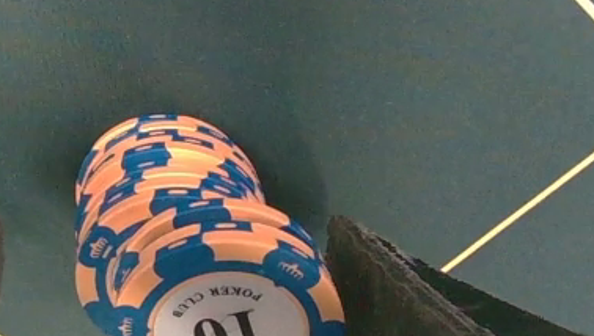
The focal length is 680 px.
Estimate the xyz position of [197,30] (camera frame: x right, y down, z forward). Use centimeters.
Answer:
(-2.0, -2.8, 13.6)

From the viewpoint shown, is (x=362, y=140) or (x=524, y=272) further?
(x=524, y=272)

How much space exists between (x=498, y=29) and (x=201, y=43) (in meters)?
0.059

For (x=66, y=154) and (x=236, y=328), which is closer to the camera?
(x=236, y=328)

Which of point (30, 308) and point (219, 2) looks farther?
point (30, 308)

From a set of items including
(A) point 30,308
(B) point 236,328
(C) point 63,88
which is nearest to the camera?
(B) point 236,328

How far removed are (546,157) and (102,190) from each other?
3.78 inches

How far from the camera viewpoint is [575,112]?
156mm

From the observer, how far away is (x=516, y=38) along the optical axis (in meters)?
0.146

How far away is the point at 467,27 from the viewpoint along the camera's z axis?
0.143m

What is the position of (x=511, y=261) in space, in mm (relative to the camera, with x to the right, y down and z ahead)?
(49, 22, 174)

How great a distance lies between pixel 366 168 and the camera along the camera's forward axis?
0.513 feet

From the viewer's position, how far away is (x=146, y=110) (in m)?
0.143

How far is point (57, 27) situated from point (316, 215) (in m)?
0.072

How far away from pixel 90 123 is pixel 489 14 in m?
0.084

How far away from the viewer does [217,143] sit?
139mm

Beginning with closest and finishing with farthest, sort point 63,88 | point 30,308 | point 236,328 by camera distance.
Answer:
point 236,328
point 63,88
point 30,308

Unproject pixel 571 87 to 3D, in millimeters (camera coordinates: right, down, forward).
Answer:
(55, -17, 153)

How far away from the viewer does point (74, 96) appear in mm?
139

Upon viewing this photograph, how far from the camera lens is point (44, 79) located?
0.447 feet

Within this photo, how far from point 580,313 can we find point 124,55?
12.8cm

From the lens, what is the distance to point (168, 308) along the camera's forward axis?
111mm

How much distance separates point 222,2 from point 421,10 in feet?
0.129
